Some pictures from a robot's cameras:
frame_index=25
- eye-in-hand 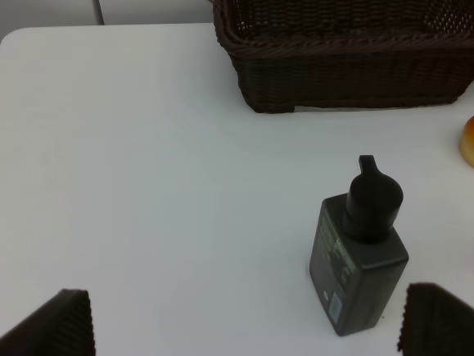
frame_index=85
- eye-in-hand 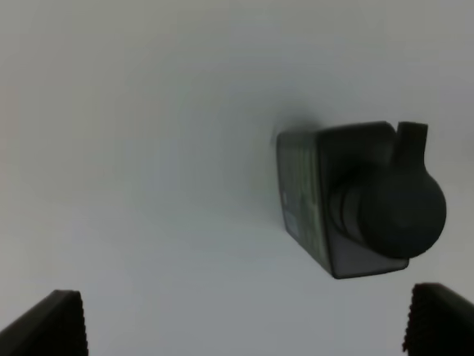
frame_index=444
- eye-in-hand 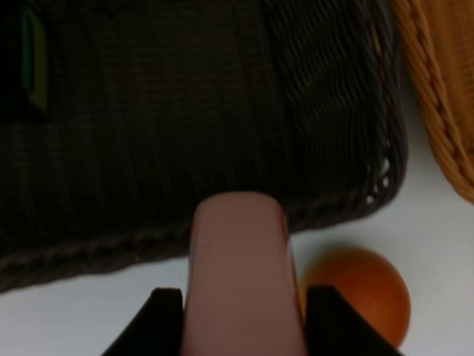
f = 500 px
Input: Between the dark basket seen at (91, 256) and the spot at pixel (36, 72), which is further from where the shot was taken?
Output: The spot at pixel (36, 72).
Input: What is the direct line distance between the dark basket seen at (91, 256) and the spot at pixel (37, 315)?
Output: About 12.1 cm.
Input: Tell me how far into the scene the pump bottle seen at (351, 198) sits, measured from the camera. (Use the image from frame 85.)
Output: About 18.7 cm.
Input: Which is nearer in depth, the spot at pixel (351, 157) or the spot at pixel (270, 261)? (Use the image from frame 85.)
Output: The spot at pixel (351, 157).
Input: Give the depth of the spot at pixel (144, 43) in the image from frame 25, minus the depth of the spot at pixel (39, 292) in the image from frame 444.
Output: 31.7 cm.
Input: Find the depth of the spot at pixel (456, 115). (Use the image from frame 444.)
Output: About 32.5 cm.
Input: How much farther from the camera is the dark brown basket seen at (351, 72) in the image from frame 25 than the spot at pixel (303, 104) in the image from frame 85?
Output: 19.5 cm.
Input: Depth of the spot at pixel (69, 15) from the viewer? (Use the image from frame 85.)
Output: About 28.9 cm.
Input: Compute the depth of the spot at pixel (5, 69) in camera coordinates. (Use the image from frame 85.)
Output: About 28.7 cm.
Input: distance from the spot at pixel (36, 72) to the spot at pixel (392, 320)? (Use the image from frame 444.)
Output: About 24.6 cm.
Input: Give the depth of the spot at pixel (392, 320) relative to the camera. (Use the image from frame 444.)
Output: About 28.4 cm.
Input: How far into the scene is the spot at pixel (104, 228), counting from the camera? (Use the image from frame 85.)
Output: About 29.9 cm.
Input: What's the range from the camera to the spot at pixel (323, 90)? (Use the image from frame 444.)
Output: About 28.5 cm.
